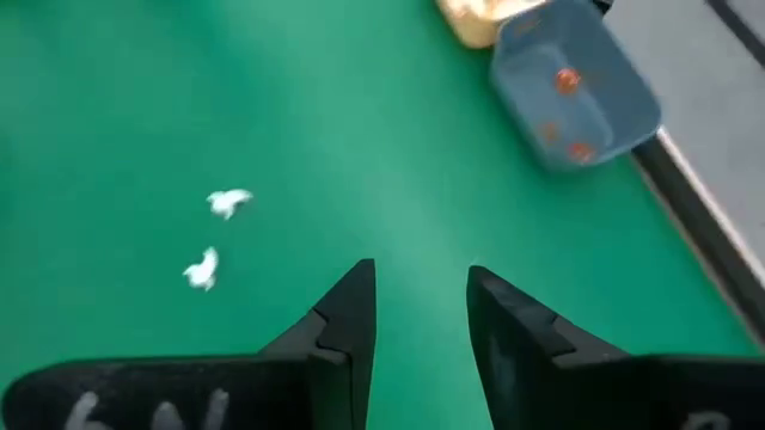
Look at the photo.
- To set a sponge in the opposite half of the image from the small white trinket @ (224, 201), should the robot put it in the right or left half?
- Right.
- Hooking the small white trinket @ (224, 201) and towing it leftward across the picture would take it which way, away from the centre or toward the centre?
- Away from the centre.
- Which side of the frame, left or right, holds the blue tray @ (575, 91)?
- Right.
